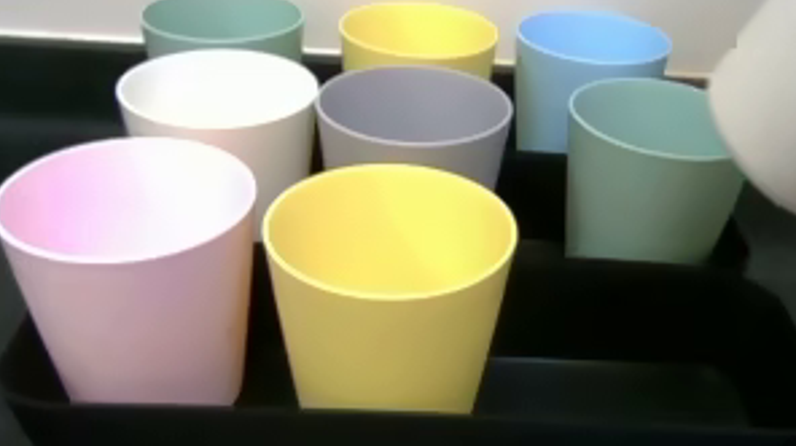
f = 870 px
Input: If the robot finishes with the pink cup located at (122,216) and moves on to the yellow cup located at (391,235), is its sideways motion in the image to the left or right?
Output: right
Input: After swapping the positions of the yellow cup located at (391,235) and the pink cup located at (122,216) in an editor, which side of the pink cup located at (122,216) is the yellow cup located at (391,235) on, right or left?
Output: left
